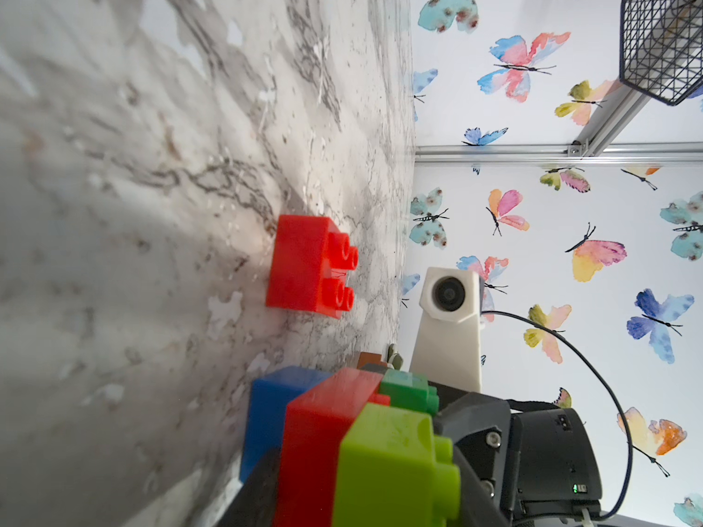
In the camera picture, the vertical way to aim at the blue brick at (286, 384) is up.
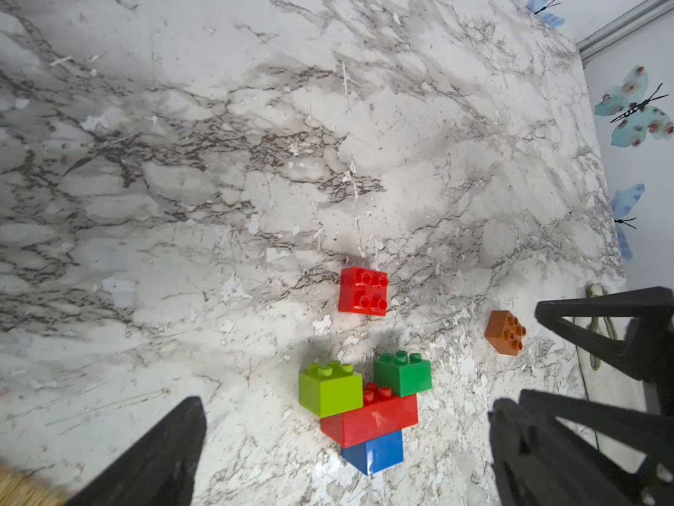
In the camera picture, the vertical way to aim at the blue brick at (376, 454) is down.
